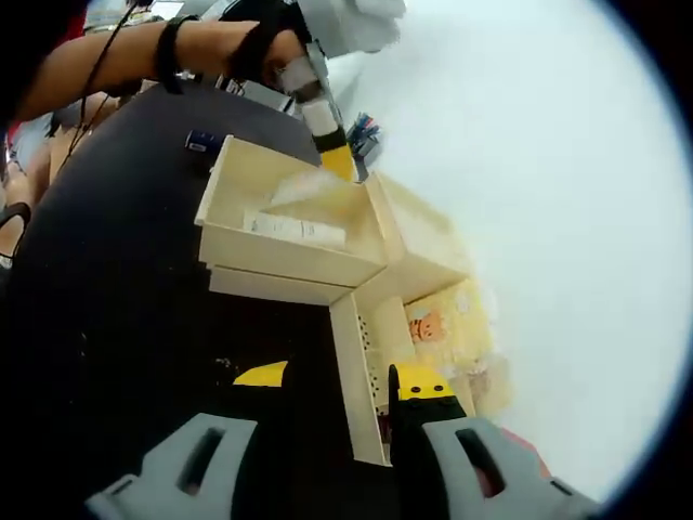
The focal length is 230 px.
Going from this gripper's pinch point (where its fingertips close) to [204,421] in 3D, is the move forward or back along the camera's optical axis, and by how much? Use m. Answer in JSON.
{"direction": "back", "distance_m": 0.077}

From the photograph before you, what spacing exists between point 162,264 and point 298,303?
0.571 ft

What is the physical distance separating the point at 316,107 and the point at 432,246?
207 millimetres

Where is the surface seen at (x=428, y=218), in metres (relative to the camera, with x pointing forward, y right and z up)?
(0.333, 0.130, 0.063)

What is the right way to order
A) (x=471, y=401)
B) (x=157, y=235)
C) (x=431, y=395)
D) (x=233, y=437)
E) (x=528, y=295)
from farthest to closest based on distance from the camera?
(x=528, y=295) → (x=471, y=401) → (x=157, y=235) → (x=431, y=395) → (x=233, y=437)

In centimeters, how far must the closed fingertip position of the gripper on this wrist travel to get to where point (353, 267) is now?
11.2

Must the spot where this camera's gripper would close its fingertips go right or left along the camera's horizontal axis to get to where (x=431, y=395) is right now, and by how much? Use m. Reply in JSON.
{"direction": "right", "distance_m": 0.025}

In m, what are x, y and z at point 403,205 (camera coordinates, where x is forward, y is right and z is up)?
(0.284, 0.077, 0.070)

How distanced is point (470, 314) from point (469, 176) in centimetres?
28.1

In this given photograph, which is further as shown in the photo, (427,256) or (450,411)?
(427,256)

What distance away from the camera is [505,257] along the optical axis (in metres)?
0.308

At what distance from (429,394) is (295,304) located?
22.5 centimetres

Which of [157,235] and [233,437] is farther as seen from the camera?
[157,235]

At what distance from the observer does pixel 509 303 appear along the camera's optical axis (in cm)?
28.7

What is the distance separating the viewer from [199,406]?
0.149 meters

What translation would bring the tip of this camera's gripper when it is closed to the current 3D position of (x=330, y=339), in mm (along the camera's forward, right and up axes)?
(157, -28, -48)

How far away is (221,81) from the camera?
69.8 centimetres

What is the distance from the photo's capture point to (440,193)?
0.442 metres

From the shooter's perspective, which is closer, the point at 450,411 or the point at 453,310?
the point at 450,411

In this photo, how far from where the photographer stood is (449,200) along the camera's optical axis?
41.9 centimetres

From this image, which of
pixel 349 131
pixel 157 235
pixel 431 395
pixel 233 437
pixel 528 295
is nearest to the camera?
pixel 233 437

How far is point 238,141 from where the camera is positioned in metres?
0.203

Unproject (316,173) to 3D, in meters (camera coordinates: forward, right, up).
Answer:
(0.258, -0.032, 0.102)

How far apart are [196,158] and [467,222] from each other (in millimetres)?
488

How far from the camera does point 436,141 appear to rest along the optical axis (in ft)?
1.523

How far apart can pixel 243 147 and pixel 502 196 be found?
405 mm

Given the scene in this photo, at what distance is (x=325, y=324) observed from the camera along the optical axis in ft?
0.961
